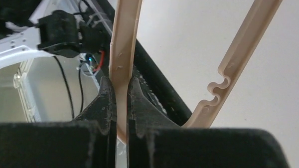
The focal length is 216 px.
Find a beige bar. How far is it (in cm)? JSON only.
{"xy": [128, 22], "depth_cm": 13.5}
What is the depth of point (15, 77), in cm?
94.3
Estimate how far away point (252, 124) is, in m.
0.29
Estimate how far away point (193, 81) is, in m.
0.35
